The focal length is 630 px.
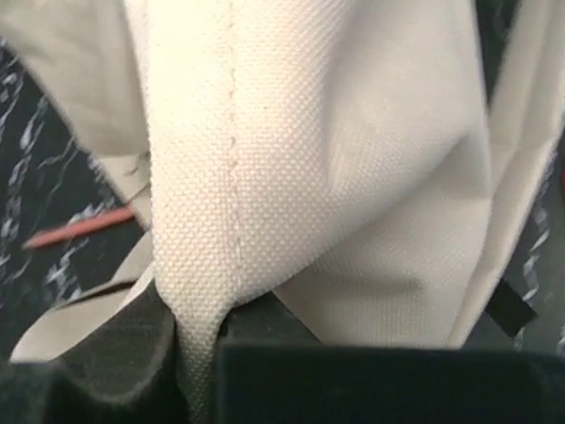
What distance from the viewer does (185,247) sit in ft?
0.333

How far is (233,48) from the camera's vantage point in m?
0.101

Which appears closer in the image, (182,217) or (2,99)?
(182,217)

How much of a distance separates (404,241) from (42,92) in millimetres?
609

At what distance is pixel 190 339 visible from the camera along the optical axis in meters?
0.086

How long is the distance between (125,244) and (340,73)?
0.519 m

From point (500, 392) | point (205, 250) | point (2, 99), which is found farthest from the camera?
point (2, 99)

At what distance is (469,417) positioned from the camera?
0.108 feet

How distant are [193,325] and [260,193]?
0.076ft

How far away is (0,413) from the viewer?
3.1 cm

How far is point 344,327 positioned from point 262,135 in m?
0.065

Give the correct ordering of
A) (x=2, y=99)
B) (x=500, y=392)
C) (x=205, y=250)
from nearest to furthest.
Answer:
(x=500, y=392) < (x=205, y=250) < (x=2, y=99)

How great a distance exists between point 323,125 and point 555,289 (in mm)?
405

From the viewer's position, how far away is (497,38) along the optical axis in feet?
1.626

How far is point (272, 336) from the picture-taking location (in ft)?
0.286

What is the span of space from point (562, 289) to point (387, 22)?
1.272ft

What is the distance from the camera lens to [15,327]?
0.638 metres

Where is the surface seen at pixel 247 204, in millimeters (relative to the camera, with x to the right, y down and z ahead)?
(-6, -1, 100)

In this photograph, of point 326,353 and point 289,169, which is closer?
point 326,353

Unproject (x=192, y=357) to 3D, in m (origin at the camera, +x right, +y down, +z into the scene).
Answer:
(-0.011, 0.018, 0.080)

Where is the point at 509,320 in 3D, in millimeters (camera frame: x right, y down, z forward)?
(161, 77, 462)

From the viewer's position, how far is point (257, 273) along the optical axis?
0.102m
